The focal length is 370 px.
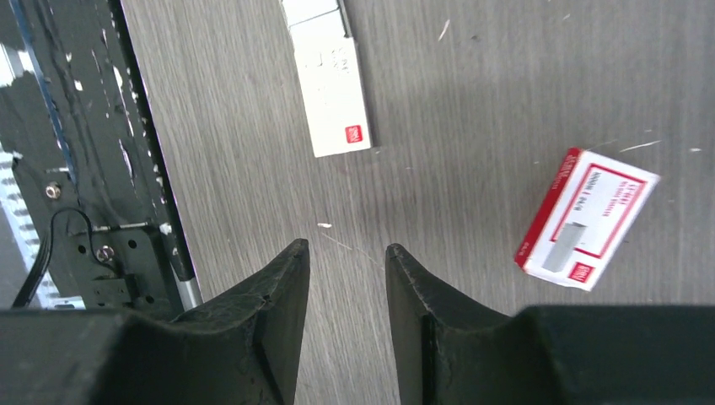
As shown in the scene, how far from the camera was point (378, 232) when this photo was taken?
21.6cm

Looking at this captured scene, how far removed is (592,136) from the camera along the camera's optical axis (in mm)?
184

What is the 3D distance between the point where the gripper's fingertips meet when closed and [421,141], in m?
0.083

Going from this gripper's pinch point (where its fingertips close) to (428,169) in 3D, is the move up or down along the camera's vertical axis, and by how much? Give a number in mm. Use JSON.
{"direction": "up", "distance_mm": 39}

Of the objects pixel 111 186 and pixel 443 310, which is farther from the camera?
pixel 111 186

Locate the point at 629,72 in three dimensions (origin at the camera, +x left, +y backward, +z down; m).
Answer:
(-0.133, -0.174, -0.065)

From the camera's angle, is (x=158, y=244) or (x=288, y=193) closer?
(x=288, y=193)

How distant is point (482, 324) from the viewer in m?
0.069

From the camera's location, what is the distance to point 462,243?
0.210 meters

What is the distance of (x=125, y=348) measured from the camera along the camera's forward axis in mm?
35

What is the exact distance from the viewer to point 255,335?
0.068m

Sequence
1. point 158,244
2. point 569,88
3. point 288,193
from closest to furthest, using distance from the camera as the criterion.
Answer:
point 569,88
point 288,193
point 158,244

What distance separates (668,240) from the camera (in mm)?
190

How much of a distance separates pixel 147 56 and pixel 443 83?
0.171m

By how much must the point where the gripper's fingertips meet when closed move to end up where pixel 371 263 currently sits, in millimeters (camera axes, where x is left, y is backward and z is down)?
(-14, -73, 16)

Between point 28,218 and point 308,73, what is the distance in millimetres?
227

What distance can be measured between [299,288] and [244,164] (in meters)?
0.121

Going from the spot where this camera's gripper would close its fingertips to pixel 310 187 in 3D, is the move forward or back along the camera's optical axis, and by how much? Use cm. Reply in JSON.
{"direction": "forward", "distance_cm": 6.7}

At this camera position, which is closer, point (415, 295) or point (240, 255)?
point (415, 295)

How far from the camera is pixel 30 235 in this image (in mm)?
255

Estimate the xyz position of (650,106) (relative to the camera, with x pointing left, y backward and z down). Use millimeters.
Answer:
(-145, -176, -49)

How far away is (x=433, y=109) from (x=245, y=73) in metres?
0.106

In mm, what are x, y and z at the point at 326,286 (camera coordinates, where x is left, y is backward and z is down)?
(17, -231, 50)

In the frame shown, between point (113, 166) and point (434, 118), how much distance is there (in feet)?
0.665

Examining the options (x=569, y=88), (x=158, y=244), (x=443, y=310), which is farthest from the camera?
(x=158, y=244)

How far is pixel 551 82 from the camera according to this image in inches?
7.10

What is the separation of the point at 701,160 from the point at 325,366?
242mm
